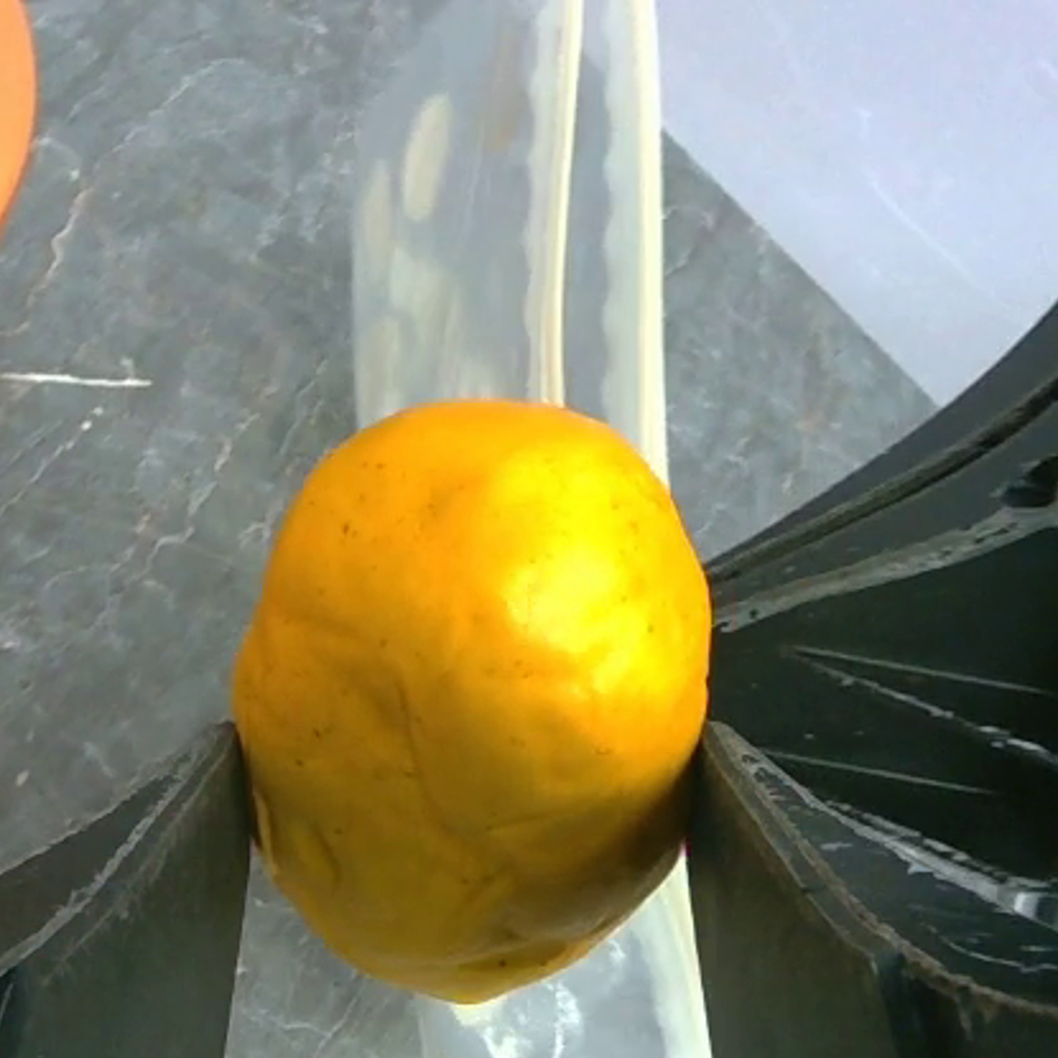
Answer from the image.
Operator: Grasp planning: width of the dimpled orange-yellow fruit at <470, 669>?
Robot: roughly 53 mm
